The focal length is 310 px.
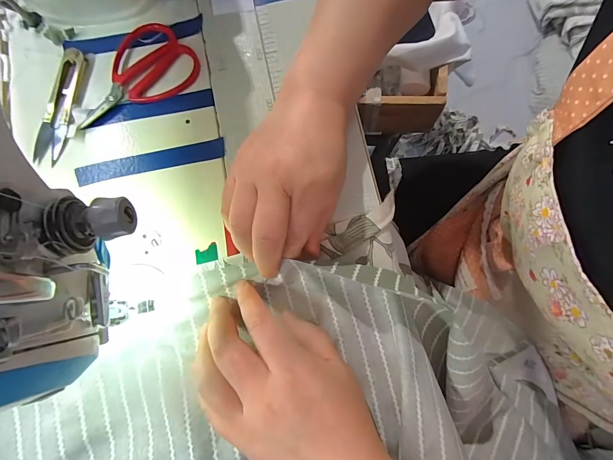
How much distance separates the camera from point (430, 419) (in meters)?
0.212

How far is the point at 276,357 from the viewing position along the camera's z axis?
193 millimetres

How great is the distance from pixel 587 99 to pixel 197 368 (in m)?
0.294

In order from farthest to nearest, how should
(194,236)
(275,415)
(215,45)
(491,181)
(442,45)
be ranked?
(442,45) > (491,181) > (215,45) > (194,236) > (275,415)

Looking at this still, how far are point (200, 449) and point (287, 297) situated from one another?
11.7 cm

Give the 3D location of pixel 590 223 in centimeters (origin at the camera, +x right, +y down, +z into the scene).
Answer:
(19.3, -0.4, 21.0)

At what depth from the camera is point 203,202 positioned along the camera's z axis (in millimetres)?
252

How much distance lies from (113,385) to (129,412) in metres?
0.023

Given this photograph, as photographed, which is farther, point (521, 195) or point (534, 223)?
point (521, 195)

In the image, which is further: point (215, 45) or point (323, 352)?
point (215, 45)

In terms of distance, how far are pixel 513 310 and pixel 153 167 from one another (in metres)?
0.394

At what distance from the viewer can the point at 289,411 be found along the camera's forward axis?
181 mm

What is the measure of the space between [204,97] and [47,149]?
0.138 m

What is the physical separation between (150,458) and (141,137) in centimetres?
24.6

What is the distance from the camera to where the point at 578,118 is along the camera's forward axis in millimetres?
192

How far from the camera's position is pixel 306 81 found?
21.9 centimetres

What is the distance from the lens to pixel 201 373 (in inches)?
7.83

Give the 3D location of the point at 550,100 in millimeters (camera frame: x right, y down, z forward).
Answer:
(806, -427, 1020)

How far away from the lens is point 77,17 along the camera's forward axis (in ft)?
0.918

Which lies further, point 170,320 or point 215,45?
point 215,45

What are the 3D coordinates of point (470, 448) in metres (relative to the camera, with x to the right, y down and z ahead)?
(0.143, 0.191, 0.270)

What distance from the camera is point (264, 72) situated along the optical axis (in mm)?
274

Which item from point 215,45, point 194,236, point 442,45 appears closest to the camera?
point 194,236
